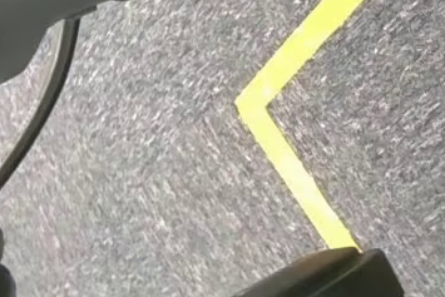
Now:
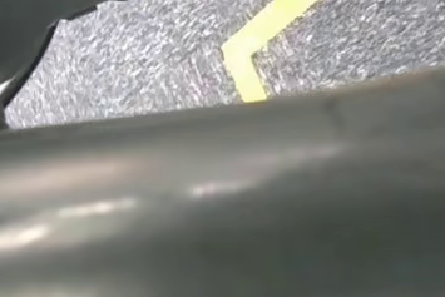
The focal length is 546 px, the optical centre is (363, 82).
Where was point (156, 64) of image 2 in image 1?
[169, 129]
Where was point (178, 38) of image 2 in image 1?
[188, 99]
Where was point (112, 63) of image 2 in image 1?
[123, 134]
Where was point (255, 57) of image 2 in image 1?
[270, 106]
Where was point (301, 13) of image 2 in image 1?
[311, 55]
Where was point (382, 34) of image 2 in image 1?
[399, 64]
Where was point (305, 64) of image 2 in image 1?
[323, 106]
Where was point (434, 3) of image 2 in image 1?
out of view
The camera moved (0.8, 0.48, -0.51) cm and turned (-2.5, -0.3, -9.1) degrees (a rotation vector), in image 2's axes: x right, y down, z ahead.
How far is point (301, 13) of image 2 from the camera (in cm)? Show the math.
In image 1: (311, 55)
Lens distortion: small
Corrected for the turn = (311, 55) rotated by (2.5, 0.3, 9.1) degrees = (321, 23)
Shift in x = 321 − 301 = 20 px
Pixels from centre = 321 − 363 = -42 px
Depth = (focal length × move right − pixels from centre × move ahead) / shift = (546 × 0.8 − (-42) × (-0.51)) / 20 = (436.8 − 21.42) / 20 = 415.38 / 20 = 20.8 cm
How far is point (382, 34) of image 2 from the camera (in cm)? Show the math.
In image 1: (399, 64)
Lens distortion: small
Corrected for the turn = (399, 64) rotated by (2.5, 0.3, 9.1) degrees = (406, 46)
Shift in x = 406 − 382 = 24 px
Pixels from centre = 406 − 363 = 43 px
Depth = (focal length × move right − pixels from centre × move ahead) / shift = (546 × 0.8 − 43 × (-0.51)) / 24 = (436.8 − (-21.93)) / 24 = 458.73 / 24 = 19.1 cm
